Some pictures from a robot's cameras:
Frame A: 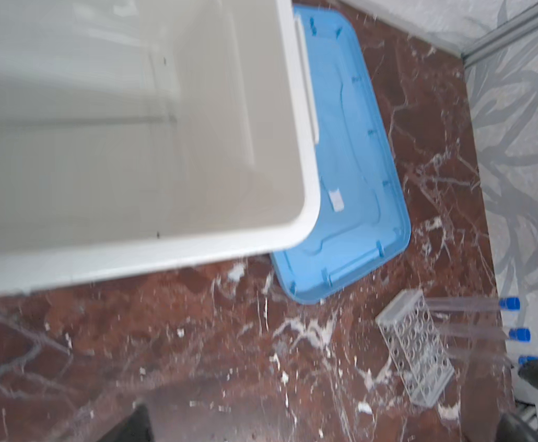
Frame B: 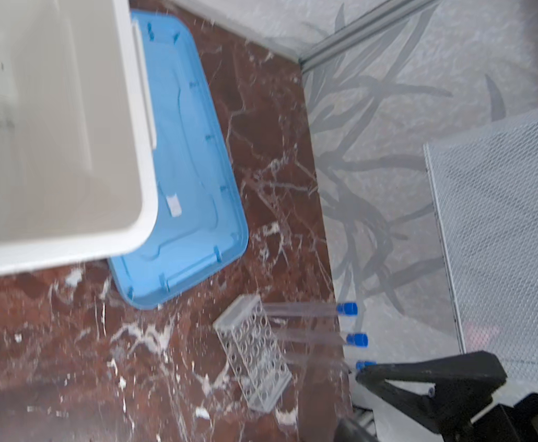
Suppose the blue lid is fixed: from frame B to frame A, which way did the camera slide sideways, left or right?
left

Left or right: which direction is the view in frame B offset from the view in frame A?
right

